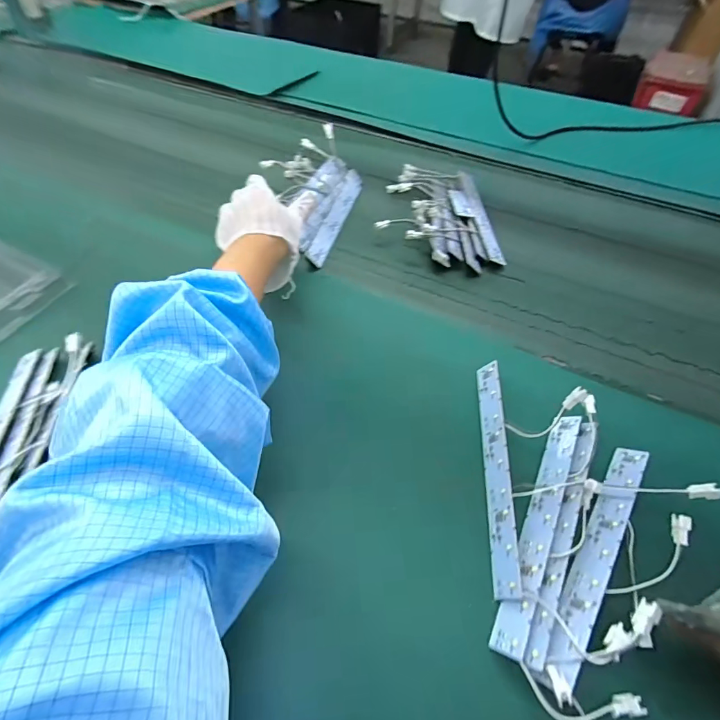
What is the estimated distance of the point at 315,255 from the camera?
19.29 inches

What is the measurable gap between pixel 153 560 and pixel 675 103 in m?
1.96

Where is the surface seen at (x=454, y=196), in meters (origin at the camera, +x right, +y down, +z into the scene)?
(0.135, -0.235, 0.569)

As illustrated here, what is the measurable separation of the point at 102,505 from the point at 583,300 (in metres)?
0.50

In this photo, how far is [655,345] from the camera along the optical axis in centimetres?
43.1

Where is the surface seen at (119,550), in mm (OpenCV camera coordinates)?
(-92, 72, 151)

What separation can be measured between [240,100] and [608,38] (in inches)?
90.23

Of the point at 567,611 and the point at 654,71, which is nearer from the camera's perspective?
the point at 567,611

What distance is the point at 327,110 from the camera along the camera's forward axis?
75.5 centimetres

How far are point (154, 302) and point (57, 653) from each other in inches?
7.38

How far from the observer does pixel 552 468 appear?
0.34m

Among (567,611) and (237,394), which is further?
(567,611)

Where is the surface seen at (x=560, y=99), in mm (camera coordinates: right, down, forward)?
(478, -621, 946)

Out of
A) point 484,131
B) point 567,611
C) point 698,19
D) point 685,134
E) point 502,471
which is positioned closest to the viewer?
point 567,611

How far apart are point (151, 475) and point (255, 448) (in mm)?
77

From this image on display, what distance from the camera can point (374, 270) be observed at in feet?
1.64

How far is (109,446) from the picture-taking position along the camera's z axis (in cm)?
18.2

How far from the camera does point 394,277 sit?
1.617 feet

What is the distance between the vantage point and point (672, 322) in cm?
44.3

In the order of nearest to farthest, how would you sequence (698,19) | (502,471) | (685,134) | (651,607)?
(651,607)
(502,471)
(685,134)
(698,19)

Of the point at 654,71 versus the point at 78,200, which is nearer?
the point at 78,200

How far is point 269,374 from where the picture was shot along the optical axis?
30.0 centimetres

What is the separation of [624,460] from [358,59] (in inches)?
35.50
